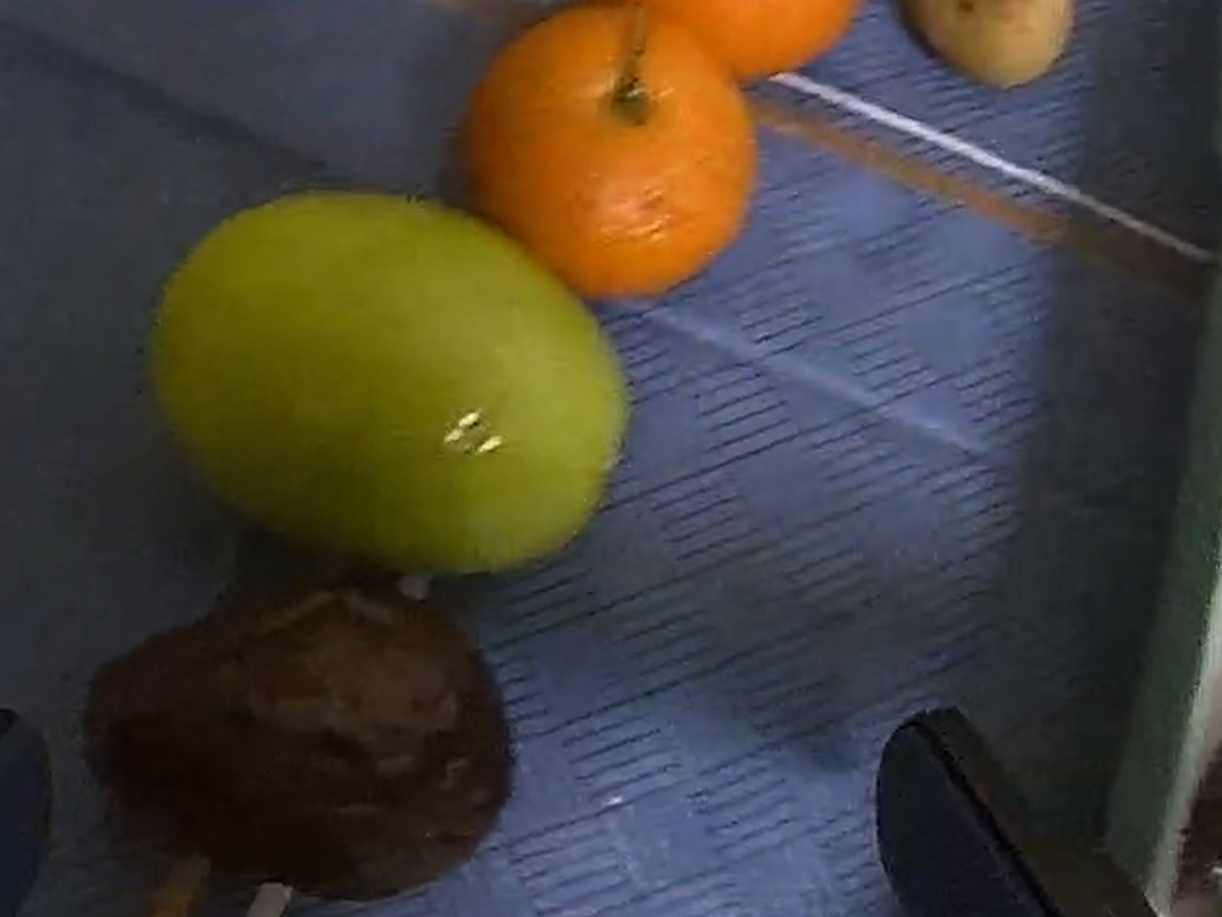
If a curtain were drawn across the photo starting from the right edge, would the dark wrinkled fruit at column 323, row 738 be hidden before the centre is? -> no
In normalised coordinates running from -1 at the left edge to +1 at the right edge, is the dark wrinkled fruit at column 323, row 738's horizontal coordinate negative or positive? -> negative
